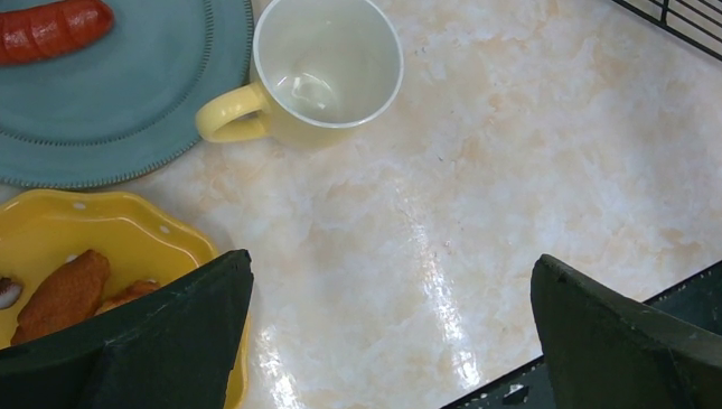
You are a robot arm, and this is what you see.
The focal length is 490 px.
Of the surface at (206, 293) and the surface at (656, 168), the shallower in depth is the surface at (206, 293).
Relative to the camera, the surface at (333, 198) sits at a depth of 354 millimeters.
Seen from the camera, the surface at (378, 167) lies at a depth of 366 millimeters.
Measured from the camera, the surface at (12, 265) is 290 millimeters away.
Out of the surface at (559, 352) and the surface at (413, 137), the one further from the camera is the surface at (413, 137).
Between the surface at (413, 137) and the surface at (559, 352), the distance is 271 millimeters.
